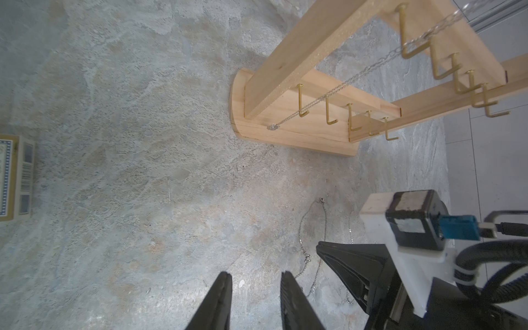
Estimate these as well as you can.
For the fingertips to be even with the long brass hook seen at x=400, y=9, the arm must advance 2.8 inches.
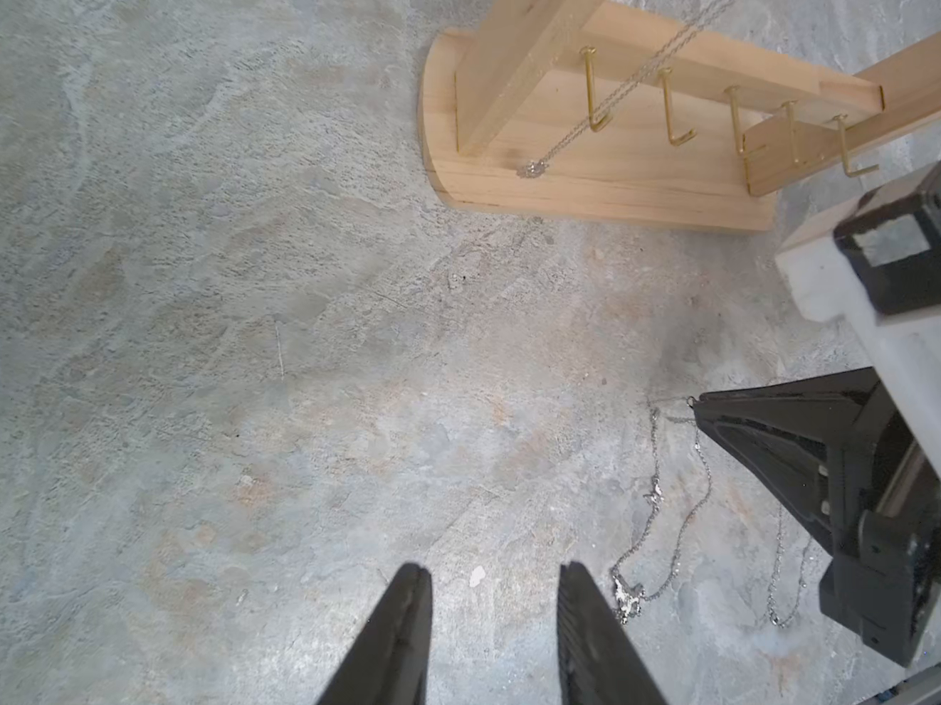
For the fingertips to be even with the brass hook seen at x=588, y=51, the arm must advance 5.6 inches.
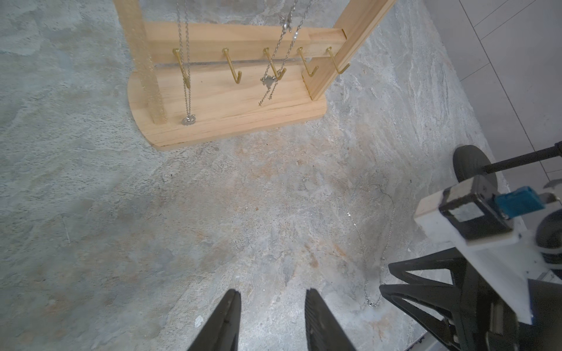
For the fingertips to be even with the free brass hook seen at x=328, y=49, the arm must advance 7.5 inches.
